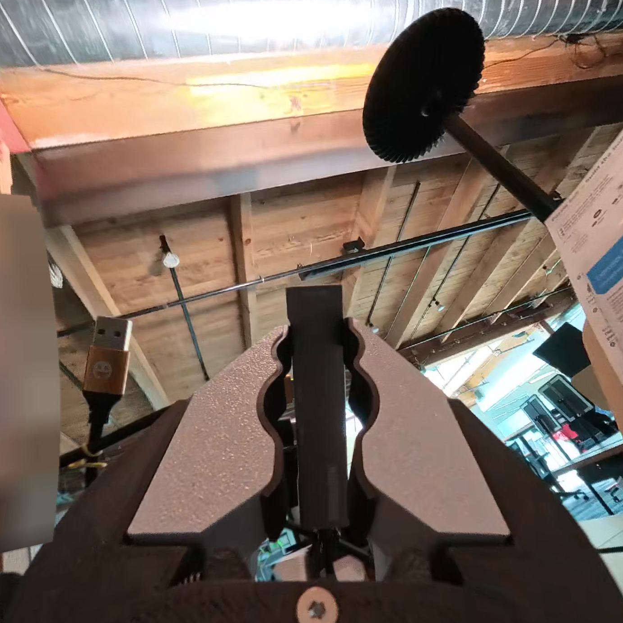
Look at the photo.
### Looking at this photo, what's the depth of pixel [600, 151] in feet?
15.6 ft

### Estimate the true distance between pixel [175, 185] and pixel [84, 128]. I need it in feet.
1.6 ft

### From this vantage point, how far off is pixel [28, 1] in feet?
4.2 ft

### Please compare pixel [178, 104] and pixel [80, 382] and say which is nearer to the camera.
Pixel [178, 104]

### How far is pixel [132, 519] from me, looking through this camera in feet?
0.2 ft

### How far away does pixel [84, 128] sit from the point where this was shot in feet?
5.9 ft

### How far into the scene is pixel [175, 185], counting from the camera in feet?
5.7 ft

